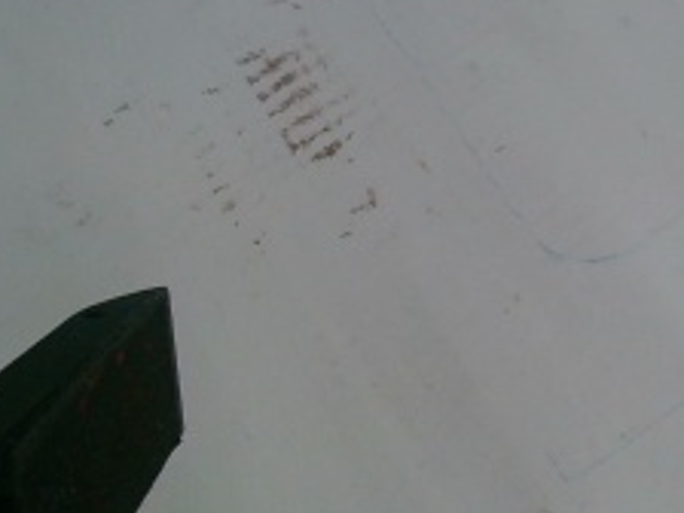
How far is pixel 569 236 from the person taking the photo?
12.25 inches

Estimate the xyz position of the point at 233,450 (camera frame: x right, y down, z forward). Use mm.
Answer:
(-46, 84, 291)

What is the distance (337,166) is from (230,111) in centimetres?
6.1

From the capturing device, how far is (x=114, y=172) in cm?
33.3

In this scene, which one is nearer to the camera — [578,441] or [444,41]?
[578,441]

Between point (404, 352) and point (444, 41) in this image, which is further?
point (444, 41)

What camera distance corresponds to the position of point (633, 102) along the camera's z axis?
13.03 inches

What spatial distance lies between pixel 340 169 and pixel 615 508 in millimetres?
200

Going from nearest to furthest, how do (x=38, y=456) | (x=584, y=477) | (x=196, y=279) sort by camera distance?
(x=38, y=456)
(x=584, y=477)
(x=196, y=279)

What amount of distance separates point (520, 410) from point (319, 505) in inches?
3.82

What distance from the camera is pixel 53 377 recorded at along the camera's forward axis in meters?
0.07

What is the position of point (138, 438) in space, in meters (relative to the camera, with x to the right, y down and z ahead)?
(-0.025, 0.023, 0.086)

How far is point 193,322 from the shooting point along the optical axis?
1.015 feet

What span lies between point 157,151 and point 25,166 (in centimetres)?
6.3

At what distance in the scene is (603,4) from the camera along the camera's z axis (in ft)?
1.15

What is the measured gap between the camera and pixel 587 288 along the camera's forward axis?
0.994 feet

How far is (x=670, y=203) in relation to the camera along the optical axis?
0.31 metres

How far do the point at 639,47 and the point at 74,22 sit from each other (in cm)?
29.5

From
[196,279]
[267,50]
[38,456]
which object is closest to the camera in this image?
[38,456]

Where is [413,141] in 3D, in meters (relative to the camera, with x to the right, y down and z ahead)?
(0.036, -0.057, 0.330)

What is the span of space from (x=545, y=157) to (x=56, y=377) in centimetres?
29.0

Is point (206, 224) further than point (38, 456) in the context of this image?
Yes

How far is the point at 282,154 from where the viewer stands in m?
0.33
